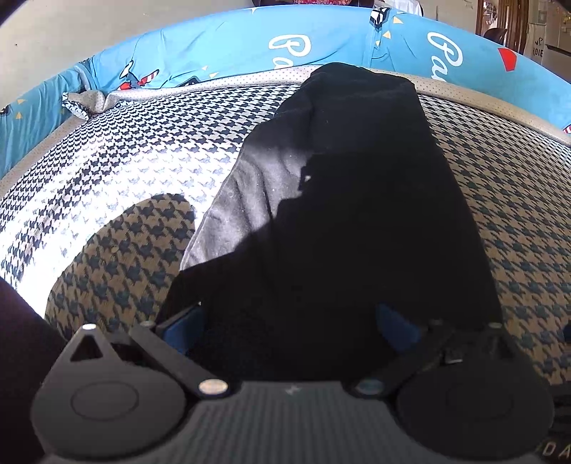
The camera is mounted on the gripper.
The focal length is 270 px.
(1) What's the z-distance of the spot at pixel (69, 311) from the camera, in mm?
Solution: 151 mm
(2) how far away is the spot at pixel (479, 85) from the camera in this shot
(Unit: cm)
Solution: 37.2 cm
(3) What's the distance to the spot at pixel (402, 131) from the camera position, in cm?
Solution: 25.9 cm
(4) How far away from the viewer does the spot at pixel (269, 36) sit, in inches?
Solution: 15.7 in
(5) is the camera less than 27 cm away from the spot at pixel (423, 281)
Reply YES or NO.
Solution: YES
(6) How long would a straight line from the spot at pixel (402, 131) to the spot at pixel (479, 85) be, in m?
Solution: 0.355 m
